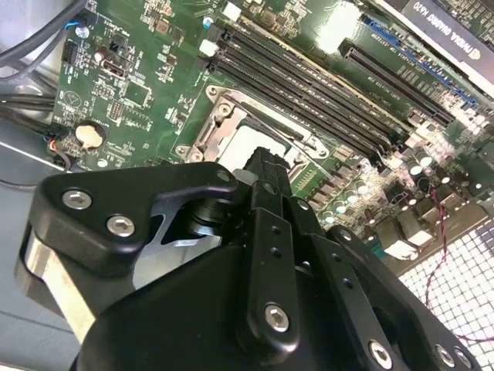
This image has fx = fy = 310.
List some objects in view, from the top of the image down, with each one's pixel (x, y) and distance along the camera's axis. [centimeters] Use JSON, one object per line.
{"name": "black cable", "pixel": [21, 50], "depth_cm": 15.0}
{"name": "black cable", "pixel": [21, 74], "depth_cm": 15.3}
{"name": "black cable", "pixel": [35, 76], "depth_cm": 22.2}
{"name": "green computer motherboard", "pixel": [343, 91], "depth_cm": 20.0}
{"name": "black cable", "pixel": [11, 97], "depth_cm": 22.8}
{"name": "black cable", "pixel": [34, 107], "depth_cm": 23.2}
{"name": "black cable", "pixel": [10, 115], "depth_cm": 24.4}
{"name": "black cable", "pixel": [16, 186], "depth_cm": 21.7}

